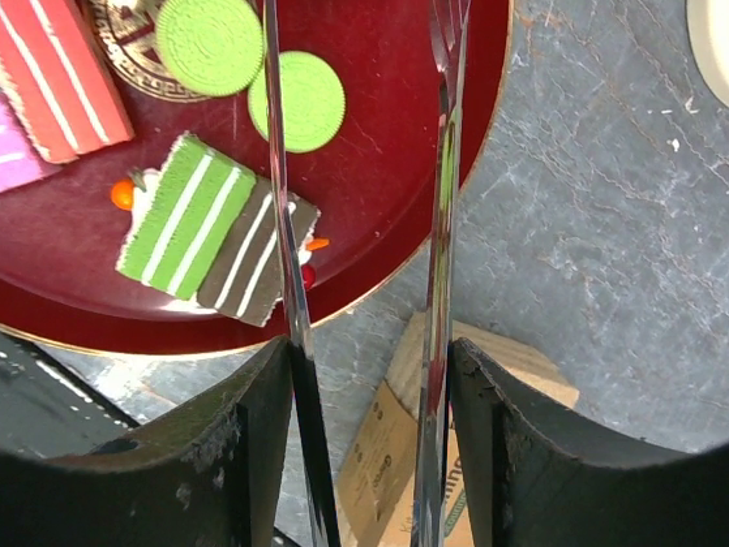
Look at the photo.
Input: Compute the depth of the spot at pixel (181, 37) in camera coordinates. Use a full sentence.
Output: The photo places the spot at pixel (181, 37) at a depth of 8.6 inches.
Input: Would you say the spot at pixel (43, 386) or the spot at pixel (540, 254) is farther from the camera? Use a full sentence.
Output: Between the spot at pixel (43, 386) and the spot at pixel (540, 254), the one lying at greater depth is the spot at pixel (540, 254).
Input: How far are the spot at pixel (650, 194) and the spot at pixel (271, 377) from each other? Use a full sentence.
Output: Measured point to point, the spot at pixel (650, 194) and the spot at pixel (271, 377) are 12.0 inches apart.
Input: The spot at pixel (592, 257) or the spot at pixel (271, 377), farther from camera? Use a full sentence.
Output: Of the spot at pixel (592, 257) and the spot at pixel (271, 377), the more remote from the camera is the spot at pixel (592, 257).
